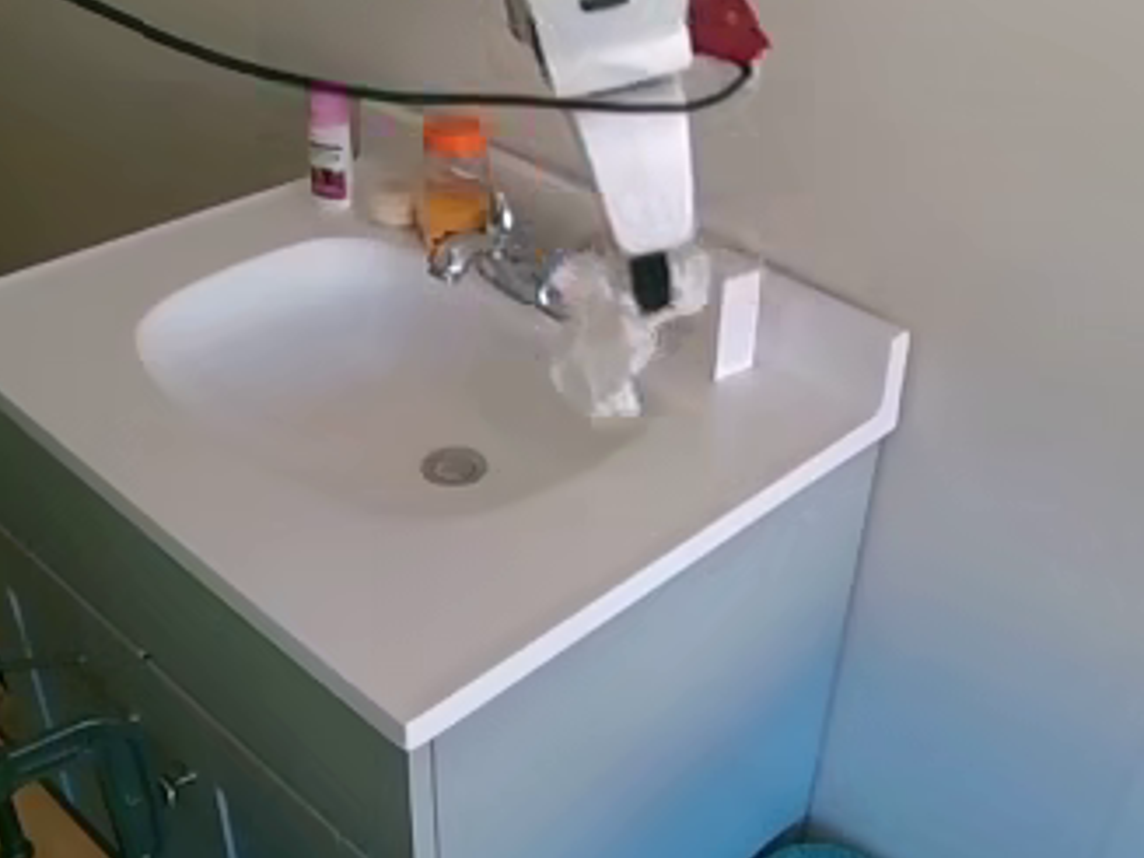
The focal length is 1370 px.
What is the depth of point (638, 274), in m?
0.754
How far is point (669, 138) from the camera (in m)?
0.608
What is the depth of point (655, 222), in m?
0.630
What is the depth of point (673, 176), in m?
0.618
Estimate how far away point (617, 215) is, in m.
0.626
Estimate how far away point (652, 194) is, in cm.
62.1
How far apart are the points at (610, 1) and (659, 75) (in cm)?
3.8
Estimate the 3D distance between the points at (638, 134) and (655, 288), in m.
0.166
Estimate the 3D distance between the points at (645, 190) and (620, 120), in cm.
3.4
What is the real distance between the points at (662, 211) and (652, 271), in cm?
12.7
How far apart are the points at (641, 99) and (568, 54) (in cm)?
3.8
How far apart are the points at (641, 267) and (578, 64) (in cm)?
17.5
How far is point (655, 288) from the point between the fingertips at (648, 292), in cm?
1.2
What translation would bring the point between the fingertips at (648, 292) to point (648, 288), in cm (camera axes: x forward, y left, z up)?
-1.2, 0.1, 0.0
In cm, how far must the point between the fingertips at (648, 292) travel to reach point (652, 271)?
2.4
